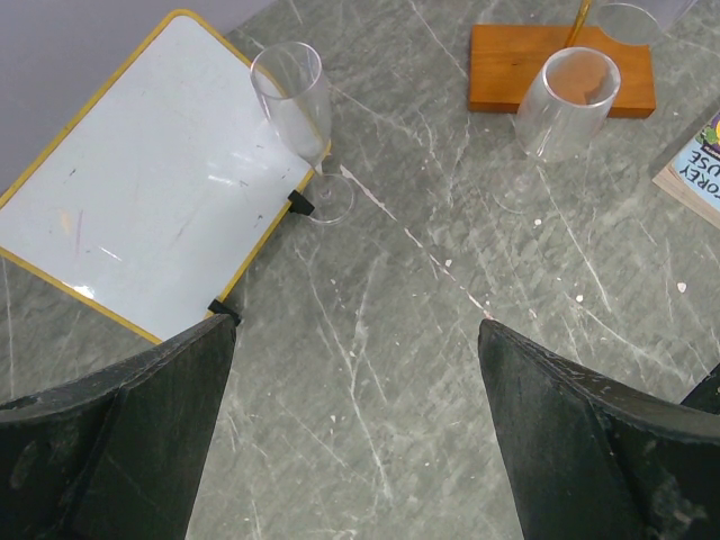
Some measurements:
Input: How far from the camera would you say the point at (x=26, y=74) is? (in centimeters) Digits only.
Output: 48.6
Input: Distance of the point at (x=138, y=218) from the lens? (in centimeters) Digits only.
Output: 43.1
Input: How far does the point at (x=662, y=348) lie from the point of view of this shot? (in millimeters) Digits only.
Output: 440
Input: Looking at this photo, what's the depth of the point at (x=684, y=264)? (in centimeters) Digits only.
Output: 46.4
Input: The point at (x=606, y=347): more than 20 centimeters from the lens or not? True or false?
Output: True.
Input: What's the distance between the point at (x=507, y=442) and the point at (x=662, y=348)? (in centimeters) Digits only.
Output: 41.8
